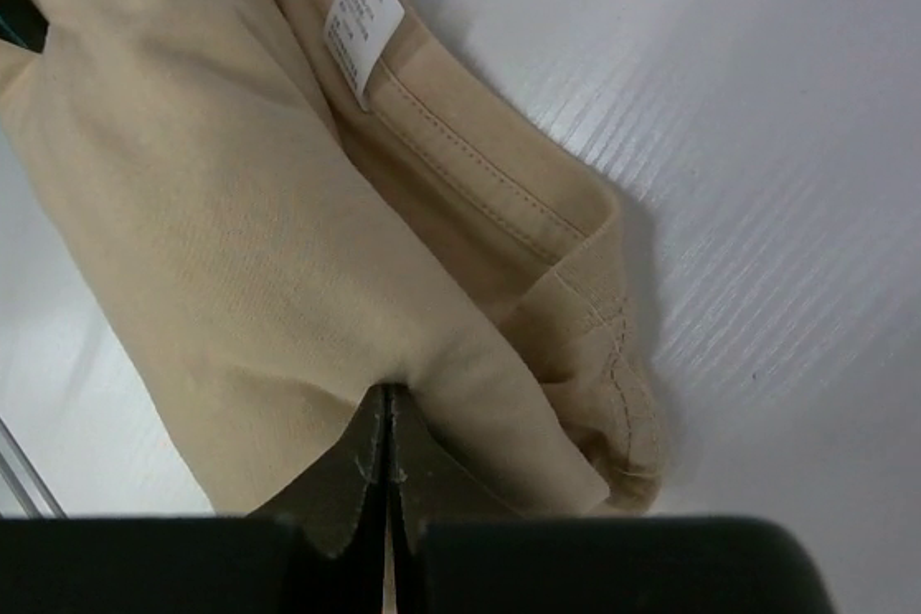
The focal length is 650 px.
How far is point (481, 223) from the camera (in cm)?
16.9
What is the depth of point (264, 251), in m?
0.15
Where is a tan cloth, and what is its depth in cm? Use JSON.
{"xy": [212, 174], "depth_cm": 14.9}
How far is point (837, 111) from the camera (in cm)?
12.9
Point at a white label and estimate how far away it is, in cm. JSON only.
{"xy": [367, 12], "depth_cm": 17.7}
